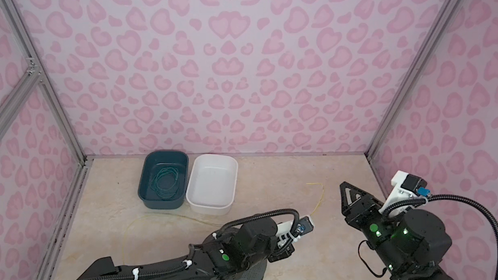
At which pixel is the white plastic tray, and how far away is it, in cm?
(212, 182), 116.0 cm
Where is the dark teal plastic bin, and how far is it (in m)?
(163, 183), 1.163 m
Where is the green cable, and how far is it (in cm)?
(166, 194), 109.3 cm
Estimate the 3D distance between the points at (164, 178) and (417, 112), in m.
0.902
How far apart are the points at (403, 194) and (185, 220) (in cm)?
66.9
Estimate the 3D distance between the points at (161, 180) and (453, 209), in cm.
93.6
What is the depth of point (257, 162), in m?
1.203
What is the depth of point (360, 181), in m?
1.150
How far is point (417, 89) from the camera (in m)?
0.995
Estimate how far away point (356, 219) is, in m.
0.583
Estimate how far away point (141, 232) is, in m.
1.011
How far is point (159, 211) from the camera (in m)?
1.050
